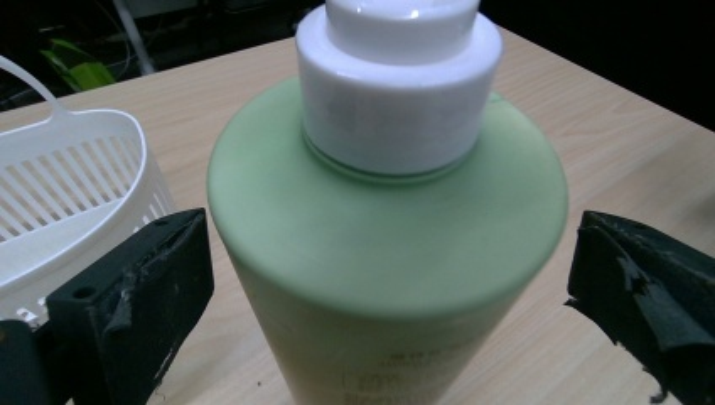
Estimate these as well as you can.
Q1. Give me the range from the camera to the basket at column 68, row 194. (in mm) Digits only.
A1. 248

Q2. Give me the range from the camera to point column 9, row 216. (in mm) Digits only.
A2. 234

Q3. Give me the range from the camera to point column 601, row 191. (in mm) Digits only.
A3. 328

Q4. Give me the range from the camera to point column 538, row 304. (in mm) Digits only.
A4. 255

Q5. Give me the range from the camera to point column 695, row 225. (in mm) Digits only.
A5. 306

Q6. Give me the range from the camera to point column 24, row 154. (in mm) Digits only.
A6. 218

